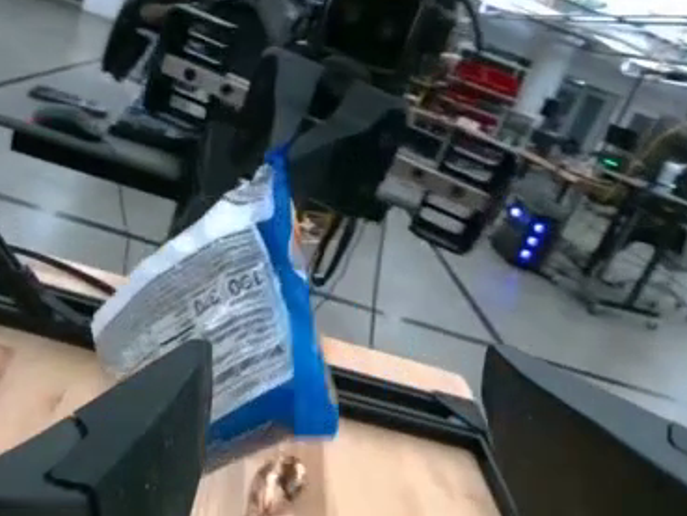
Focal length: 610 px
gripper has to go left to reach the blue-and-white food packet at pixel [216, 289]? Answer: Yes.
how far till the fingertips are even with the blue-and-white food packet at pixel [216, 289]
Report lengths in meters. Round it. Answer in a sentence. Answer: Along the tool axis, the blue-and-white food packet at pixel [216, 289] sits beyond the tool tip by 0.06 m.
